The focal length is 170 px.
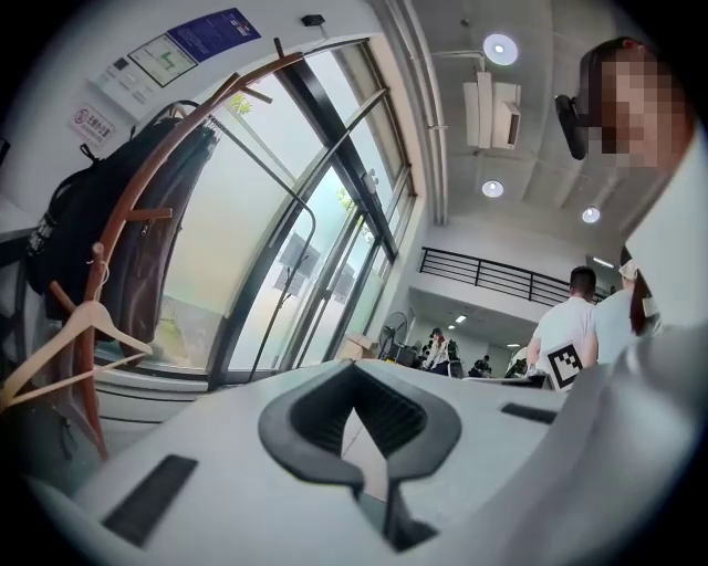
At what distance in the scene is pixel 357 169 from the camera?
70.54 inches

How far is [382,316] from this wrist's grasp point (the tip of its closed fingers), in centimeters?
326.7

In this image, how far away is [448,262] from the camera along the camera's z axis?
13.939 ft

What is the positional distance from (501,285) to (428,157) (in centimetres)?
363.9

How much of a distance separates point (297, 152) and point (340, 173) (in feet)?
1.883

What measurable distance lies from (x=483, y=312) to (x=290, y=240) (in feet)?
16.282

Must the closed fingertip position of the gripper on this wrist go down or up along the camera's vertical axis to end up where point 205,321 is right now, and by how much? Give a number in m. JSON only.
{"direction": "down", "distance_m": 0.266}

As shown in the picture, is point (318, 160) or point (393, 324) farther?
point (393, 324)

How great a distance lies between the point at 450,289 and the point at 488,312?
1.264 metres

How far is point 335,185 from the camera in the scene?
1.713 metres

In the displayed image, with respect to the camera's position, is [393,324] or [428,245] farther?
[428,245]

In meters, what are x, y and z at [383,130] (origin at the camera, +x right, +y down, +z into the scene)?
(0.554, -2.626, 2.394)

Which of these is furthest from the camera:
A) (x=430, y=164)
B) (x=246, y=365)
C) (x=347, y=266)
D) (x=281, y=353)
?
(x=430, y=164)

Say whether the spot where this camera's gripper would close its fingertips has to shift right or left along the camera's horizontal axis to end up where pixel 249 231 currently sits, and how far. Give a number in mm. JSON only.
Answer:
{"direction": "left", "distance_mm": 780}

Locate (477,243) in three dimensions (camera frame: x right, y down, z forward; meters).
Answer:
(3.565, -0.953, 4.061)

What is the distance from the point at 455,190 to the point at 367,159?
4.030 meters

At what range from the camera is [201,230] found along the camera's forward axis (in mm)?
827

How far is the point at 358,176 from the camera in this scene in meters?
1.843

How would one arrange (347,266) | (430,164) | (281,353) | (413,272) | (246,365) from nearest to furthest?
(246,365) → (281,353) → (347,266) → (430,164) → (413,272)

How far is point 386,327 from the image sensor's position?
2689 mm

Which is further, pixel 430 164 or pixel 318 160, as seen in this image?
pixel 430 164

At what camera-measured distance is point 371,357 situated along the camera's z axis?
241.4cm

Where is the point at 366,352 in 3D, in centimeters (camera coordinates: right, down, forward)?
(20.6, 108.2, 226.8)

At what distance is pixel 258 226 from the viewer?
115.8cm

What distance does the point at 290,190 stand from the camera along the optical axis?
868 mm

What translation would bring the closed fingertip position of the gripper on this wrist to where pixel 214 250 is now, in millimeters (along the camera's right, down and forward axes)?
(-938, -233, 815)

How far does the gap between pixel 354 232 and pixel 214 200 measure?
160.0cm
